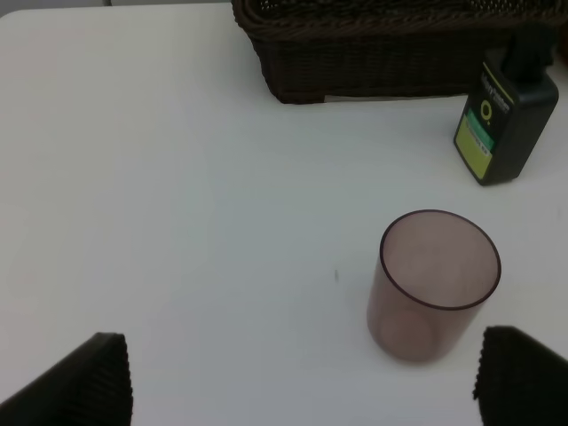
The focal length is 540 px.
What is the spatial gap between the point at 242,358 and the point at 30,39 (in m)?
0.453

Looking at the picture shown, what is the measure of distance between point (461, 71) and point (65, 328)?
406 mm

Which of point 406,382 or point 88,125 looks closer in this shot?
point 406,382

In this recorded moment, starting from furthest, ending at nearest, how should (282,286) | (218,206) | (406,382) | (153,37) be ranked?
(153,37) → (218,206) → (282,286) → (406,382)

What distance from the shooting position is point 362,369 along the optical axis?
0.364 metres

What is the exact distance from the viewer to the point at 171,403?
1.141 ft

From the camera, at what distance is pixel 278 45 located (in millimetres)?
470

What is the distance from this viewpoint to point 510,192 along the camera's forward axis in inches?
18.43

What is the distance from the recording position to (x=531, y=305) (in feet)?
1.301

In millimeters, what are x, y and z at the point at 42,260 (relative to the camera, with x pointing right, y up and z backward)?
(-184, -39, -417)

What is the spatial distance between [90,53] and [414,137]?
35.5cm

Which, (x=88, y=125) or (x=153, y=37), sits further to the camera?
(x=153, y=37)

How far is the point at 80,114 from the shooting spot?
526 millimetres

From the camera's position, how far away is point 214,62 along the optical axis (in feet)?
1.913

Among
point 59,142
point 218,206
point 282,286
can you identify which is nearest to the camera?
point 282,286

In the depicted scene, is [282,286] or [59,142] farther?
[59,142]

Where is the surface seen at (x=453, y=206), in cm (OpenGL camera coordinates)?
(14.4, 0.3, -45.7)

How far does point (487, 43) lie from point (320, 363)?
1.029ft

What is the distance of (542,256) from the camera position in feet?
1.393

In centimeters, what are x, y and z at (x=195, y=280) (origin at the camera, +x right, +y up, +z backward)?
(-6.6, -5.3, -40.8)

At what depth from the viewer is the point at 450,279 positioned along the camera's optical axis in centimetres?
35.8

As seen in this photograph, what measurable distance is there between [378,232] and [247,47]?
28.2cm

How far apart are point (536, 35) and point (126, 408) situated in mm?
373
